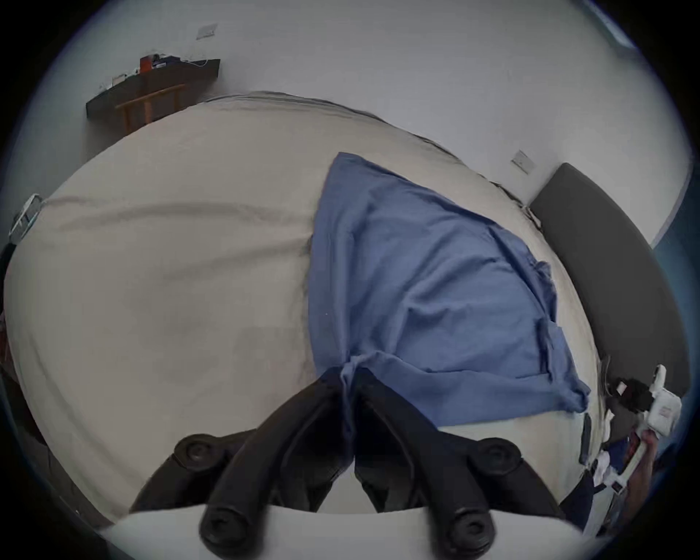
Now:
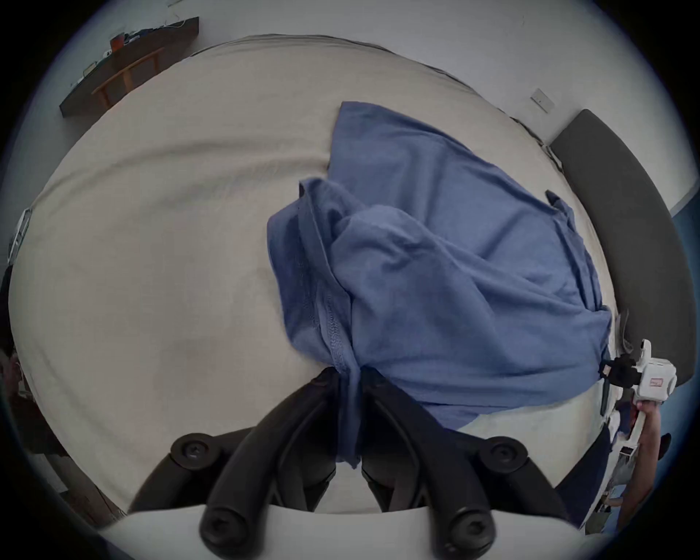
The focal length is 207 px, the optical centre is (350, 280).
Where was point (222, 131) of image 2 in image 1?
[211, 214]
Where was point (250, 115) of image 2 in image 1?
[236, 199]
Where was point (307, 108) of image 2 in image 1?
[284, 197]
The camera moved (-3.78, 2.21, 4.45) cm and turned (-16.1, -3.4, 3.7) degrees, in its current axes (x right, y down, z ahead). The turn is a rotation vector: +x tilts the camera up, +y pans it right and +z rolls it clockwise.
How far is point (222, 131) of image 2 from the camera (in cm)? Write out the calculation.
Same point in image 1: (211, 214)
Lens distortion: too large to triangulate
Estimated depth: about 14.8 cm
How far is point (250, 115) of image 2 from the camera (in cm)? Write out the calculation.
Same point in image 1: (236, 199)
Lens distortion: too large to triangulate
Estimated depth: about 16.6 cm
